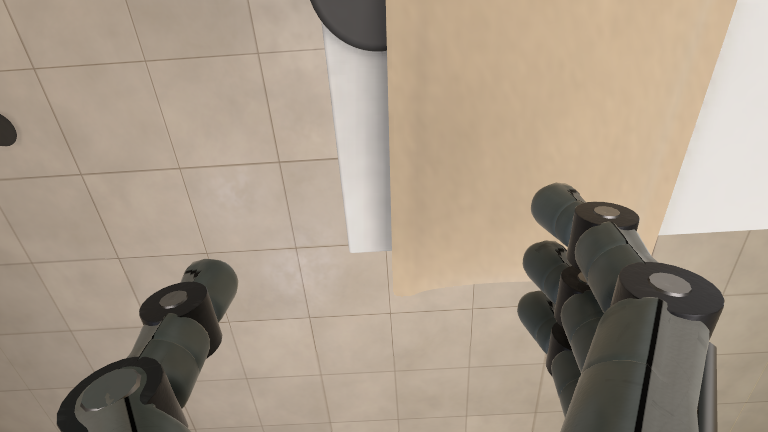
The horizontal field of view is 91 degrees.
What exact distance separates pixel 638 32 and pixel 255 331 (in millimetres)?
1488

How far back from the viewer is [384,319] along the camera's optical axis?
141.0cm

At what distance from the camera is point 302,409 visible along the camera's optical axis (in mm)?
1632

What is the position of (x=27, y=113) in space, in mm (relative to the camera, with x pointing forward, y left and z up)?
(1063, 996, 286)

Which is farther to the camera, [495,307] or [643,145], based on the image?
[495,307]

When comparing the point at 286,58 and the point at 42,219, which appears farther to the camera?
the point at 42,219

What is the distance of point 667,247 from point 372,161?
4.692ft

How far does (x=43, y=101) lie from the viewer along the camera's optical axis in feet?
3.44

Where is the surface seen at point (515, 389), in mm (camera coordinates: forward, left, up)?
(1587, -548, -724)

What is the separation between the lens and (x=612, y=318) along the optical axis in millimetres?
62

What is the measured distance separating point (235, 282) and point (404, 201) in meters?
0.12

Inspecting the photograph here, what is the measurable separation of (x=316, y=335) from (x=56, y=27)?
119.5cm

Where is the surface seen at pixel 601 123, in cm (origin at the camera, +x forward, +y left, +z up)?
(18.9, -10.8, 4.6)

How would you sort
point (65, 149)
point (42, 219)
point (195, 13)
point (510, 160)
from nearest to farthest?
point (510, 160), point (195, 13), point (65, 149), point (42, 219)

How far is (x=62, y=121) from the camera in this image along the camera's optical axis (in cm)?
107.4

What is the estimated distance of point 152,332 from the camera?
0.09 metres

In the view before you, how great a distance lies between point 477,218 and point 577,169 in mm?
57

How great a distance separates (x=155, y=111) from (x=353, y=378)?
1.19 metres

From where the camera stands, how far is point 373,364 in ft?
4.97

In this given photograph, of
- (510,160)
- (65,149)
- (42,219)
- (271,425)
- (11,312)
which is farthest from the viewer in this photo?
(271,425)

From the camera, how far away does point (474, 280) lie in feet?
0.79

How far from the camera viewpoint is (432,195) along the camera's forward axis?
0.21 meters

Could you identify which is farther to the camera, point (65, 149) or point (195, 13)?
point (65, 149)
